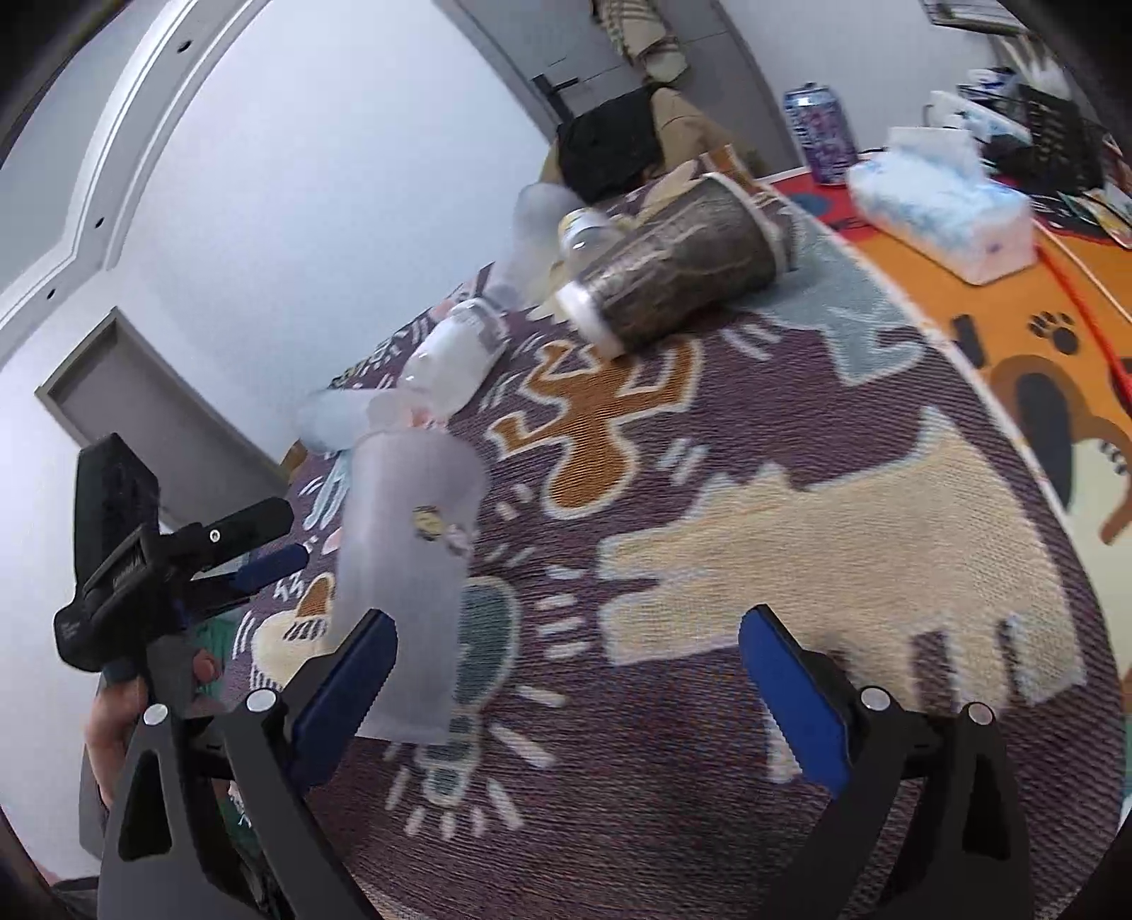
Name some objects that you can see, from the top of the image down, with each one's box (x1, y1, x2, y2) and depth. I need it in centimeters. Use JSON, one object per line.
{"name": "black cloth", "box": [558, 86, 664, 205], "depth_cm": 75.9}
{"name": "brown paper cup", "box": [557, 173, 787, 357], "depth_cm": 21.8}
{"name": "white plastic bottle", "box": [560, 208, 624, 277], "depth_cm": 34.8}
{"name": "patterned tablecloth", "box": [228, 220, 1123, 920], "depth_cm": 17.3}
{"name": "white plastic bottle", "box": [398, 297, 509, 420], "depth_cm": 35.1}

